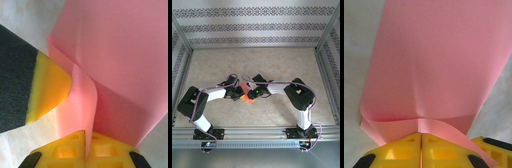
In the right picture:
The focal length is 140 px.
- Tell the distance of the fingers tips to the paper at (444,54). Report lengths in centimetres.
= 5.6
